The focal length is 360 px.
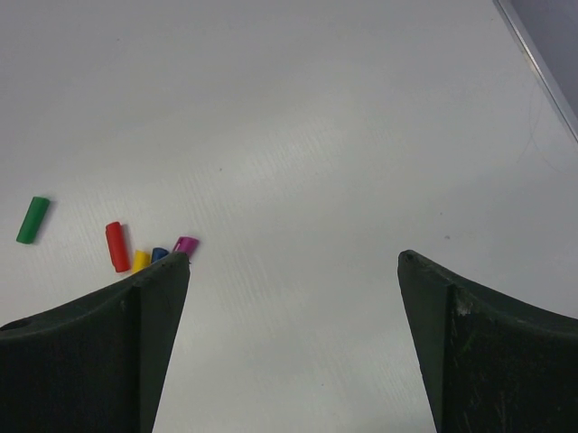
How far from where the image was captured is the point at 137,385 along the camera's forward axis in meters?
0.10

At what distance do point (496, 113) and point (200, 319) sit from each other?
312mm

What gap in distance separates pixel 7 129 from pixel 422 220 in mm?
380

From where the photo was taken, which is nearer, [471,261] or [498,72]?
[471,261]

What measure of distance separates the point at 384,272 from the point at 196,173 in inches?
7.12

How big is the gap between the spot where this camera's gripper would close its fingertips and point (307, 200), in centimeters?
15.7

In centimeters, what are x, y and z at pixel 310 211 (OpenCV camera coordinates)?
(1.3, -0.8, 30.1)

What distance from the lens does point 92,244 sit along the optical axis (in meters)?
0.30

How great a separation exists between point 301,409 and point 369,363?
65 millimetres

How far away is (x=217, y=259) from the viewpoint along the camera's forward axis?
0.973ft

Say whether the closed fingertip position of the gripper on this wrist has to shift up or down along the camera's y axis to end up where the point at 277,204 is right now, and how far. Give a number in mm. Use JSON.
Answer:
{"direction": "up", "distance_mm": 30}

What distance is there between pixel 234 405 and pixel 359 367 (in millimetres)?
104

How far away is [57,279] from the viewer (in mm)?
297

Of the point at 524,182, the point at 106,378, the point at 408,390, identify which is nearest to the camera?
the point at 106,378

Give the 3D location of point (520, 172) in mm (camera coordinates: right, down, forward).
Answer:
(194, -42, 302)

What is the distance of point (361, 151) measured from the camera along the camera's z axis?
308mm

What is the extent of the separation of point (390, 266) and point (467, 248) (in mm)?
66

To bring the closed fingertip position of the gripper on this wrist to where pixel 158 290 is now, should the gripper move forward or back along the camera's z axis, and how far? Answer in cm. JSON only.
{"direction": "back", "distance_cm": 3.2}

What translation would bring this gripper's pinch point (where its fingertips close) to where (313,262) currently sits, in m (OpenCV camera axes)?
(0.017, 0.019, 0.145)

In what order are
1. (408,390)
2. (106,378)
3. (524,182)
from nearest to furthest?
(106,378) < (408,390) < (524,182)

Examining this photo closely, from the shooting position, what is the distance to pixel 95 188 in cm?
30.9

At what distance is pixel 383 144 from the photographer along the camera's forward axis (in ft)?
1.01

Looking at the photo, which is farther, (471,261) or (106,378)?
(471,261)

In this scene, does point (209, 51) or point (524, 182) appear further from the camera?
point (209, 51)

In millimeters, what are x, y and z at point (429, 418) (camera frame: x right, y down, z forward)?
(105, 154, 274)

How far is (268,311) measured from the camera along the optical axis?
0.29 meters

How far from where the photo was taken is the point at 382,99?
0.32 metres
